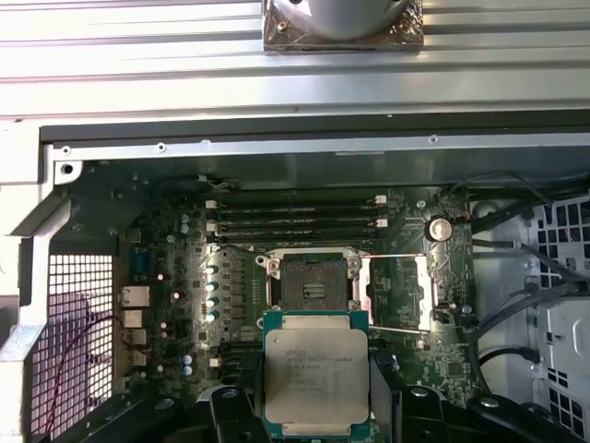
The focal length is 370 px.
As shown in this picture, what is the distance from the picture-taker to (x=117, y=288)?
0.977 ft

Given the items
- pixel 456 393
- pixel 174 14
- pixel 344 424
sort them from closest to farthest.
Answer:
1. pixel 344 424
2. pixel 456 393
3. pixel 174 14

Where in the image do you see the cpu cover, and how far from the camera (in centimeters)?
(362, 293), 31.5 centimeters

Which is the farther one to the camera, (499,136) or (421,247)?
(421,247)

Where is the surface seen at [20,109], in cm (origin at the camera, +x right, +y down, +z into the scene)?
(-27.3, -11.6, 36.2)

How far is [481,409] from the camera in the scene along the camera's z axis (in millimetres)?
103

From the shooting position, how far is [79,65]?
14.37 inches

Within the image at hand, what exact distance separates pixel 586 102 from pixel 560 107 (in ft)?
0.08

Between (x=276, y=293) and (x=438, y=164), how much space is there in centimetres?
17.0

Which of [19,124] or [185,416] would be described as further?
[19,124]

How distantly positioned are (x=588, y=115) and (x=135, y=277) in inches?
13.12

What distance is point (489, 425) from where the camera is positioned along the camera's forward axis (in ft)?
0.33

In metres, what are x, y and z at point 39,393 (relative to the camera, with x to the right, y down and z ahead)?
(-0.141, 0.093, 0.201)

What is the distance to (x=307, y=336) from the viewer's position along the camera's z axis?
0.15m

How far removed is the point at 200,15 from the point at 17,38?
0.19m

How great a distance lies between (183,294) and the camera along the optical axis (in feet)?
1.07

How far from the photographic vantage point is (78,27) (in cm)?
36.8

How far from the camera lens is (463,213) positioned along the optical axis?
32.4 centimetres
